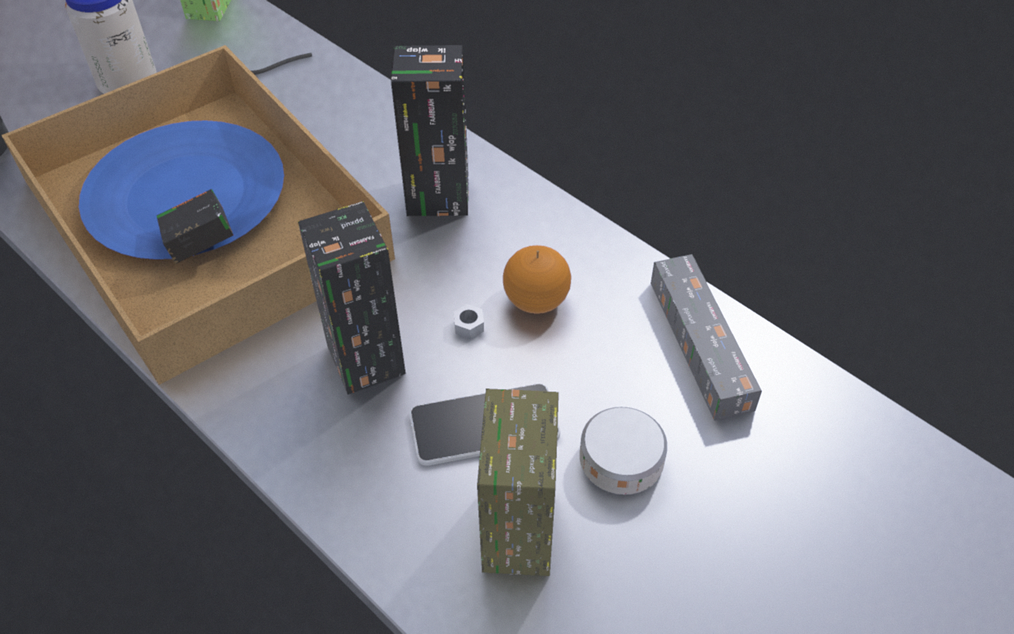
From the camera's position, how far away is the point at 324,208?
1216 mm

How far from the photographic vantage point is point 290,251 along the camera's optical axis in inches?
46.08

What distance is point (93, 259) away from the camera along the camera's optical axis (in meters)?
1.164

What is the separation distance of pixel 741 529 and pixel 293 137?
2.365ft

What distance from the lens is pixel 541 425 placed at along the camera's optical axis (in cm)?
82.4

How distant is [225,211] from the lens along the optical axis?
1.209m

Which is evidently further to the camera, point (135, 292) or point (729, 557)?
point (135, 292)

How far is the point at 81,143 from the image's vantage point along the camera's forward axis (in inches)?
49.80

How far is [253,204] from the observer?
1206 millimetres

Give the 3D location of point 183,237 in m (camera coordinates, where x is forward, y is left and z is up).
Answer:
(1.104, 0.362, 0.089)

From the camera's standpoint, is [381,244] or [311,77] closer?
[381,244]

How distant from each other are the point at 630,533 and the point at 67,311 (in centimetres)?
183.6

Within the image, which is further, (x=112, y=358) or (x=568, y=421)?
(x=112, y=358)

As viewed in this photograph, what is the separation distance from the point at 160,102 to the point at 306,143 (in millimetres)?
238

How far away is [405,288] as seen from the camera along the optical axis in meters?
1.136

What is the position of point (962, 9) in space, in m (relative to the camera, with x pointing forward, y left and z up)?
(3.110, -1.435, 0.968)

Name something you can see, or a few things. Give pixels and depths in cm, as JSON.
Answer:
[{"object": "nut", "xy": [470, 328], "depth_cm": 107.7}]

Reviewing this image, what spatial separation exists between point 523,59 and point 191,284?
6.578 ft
